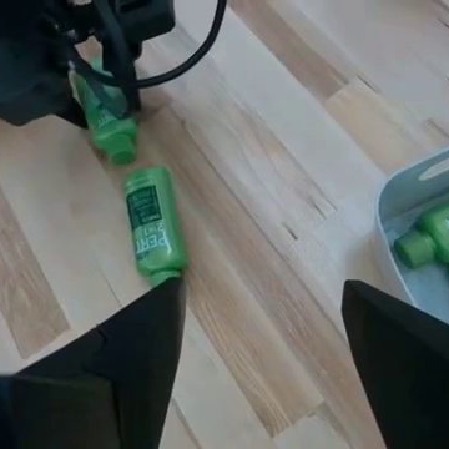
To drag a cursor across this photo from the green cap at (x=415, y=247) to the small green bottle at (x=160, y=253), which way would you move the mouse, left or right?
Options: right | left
left

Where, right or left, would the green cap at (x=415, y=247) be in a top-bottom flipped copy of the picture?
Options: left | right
right

